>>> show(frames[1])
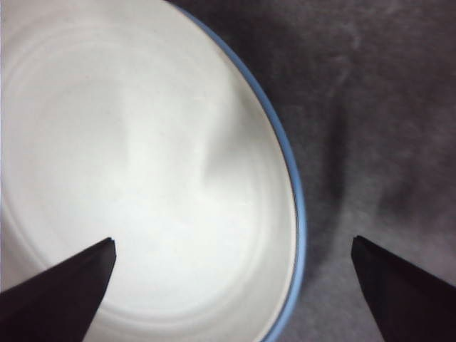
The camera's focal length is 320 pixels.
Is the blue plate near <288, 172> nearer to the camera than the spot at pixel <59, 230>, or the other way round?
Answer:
the blue plate near <288, 172>
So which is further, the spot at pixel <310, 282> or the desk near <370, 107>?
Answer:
the spot at pixel <310, 282>
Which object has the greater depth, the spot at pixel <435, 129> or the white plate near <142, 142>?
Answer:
the white plate near <142, 142>
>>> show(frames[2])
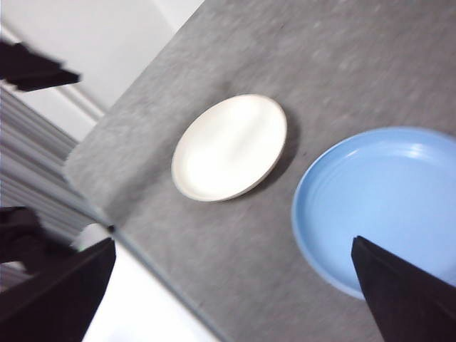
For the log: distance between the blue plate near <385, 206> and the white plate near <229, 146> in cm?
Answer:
about 25.5 cm
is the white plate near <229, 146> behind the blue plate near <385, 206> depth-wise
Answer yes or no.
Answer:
yes
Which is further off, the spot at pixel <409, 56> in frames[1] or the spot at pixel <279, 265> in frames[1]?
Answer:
the spot at pixel <279, 265> in frames[1]
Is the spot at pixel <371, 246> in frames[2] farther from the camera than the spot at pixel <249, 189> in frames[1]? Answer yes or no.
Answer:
no
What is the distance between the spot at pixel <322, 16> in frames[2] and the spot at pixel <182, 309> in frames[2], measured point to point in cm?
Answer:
about 54.1 cm
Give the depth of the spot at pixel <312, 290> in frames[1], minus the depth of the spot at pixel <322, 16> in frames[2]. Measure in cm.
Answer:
-42.8 cm
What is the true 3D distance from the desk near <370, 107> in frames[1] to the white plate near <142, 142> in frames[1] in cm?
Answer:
about 11.6 cm
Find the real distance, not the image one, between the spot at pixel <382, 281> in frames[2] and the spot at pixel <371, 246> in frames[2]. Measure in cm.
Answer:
about 1.3 cm
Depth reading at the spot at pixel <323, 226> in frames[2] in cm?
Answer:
about 37.2 cm
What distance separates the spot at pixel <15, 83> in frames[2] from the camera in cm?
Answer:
about 34.2 cm
